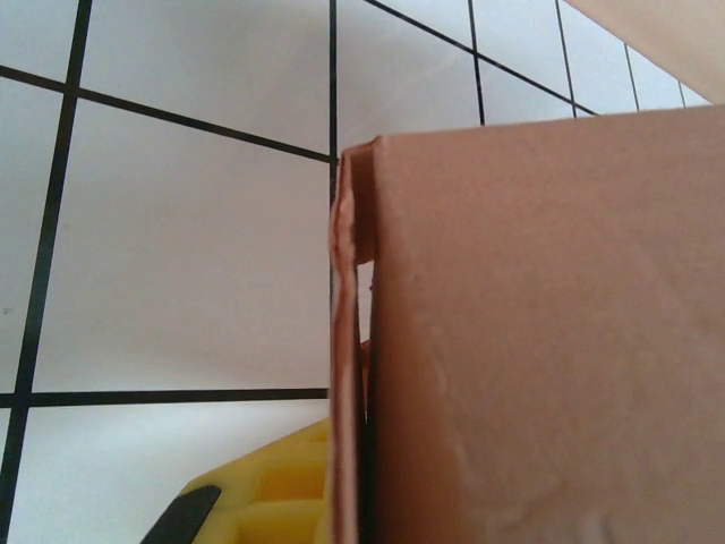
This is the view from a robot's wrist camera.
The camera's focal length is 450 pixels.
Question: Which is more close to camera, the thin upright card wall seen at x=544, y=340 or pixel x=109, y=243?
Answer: thin upright card wall seen at x=544, y=340

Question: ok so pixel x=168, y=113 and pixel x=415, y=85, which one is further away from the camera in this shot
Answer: pixel x=415, y=85

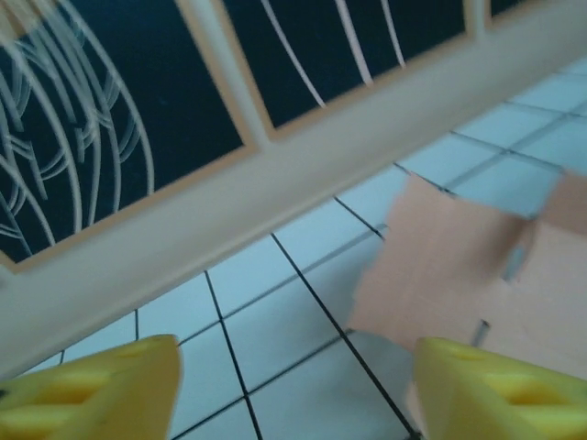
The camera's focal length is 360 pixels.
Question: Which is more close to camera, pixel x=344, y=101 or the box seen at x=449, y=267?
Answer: box seen at x=449, y=267

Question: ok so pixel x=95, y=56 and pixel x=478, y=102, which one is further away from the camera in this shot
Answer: pixel x=478, y=102

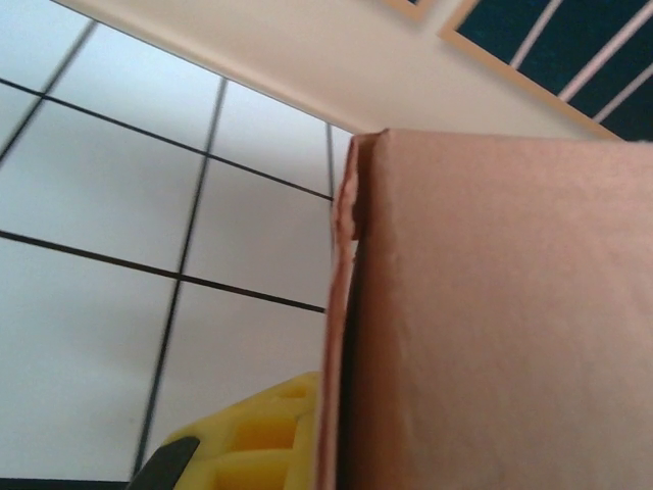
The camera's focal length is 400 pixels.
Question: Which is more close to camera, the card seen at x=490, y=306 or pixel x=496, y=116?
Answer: card seen at x=490, y=306

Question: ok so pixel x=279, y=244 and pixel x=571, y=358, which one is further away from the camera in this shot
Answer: pixel x=279, y=244

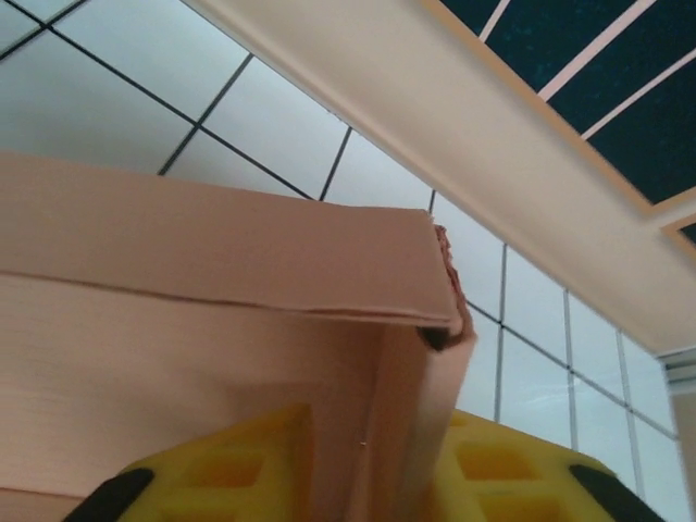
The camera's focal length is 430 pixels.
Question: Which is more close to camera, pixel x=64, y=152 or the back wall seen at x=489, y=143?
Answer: pixel x=64, y=152

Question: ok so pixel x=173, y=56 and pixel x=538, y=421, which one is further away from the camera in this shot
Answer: pixel x=538, y=421

